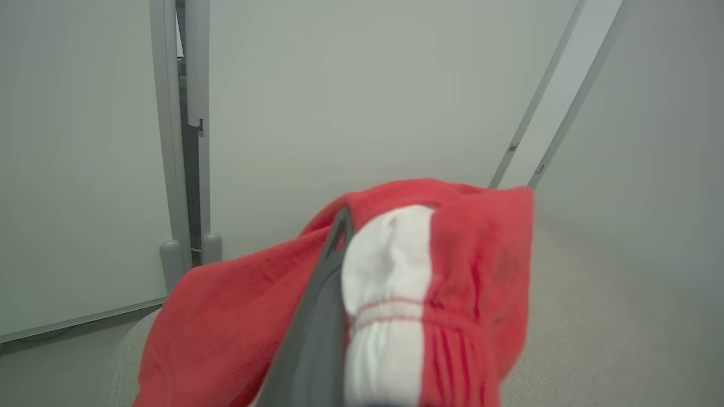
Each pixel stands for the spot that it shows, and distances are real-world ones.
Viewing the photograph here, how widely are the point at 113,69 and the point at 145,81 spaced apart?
0.039m

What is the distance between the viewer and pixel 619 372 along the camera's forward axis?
363 mm

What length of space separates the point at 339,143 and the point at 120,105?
0.398 m

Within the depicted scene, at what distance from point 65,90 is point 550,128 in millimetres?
1228

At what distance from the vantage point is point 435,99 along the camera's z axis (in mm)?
729

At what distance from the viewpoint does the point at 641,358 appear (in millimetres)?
398

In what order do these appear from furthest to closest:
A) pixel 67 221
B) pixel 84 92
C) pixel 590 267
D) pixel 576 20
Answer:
pixel 576 20 → pixel 590 267 → pixel 67 221 → pixel 84 92

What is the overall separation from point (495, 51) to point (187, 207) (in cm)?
85.7

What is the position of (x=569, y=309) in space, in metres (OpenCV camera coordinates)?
(0.359, 0.186, 0.457)

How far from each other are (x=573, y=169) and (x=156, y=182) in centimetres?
116.5

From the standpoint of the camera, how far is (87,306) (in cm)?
53.6

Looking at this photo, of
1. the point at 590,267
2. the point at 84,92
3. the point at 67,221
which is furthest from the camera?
the point at 590,267

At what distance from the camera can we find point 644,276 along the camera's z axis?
660mm

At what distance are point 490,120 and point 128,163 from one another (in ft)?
3.130

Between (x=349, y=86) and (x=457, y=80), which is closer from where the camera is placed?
(x=349, y=86)

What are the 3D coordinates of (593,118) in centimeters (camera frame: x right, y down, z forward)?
(74.0, -25.9, 84.1)

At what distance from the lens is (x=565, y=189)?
934 mm

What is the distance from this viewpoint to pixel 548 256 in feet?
2.010

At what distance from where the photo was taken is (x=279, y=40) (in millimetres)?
469

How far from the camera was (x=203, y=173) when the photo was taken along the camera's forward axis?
1.729ft

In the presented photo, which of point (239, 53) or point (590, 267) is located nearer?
point (239, 53)

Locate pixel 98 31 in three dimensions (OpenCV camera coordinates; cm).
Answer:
(-35.1, -22.8, 34.9)

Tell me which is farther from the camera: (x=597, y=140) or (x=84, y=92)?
(x=597, y=140)
